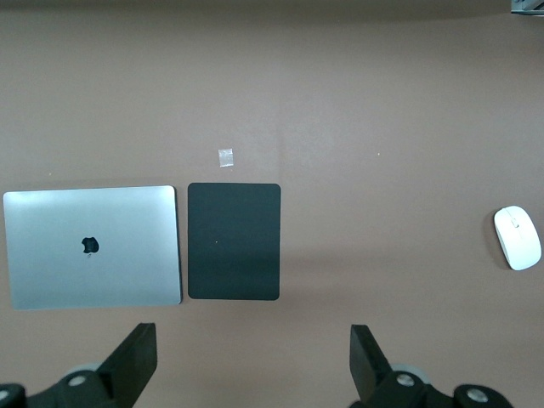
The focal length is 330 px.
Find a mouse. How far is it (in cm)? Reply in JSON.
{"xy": [518, 239], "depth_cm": 56.1}
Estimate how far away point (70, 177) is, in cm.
57.6
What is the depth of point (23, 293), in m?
0.583
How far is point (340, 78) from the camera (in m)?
0.561
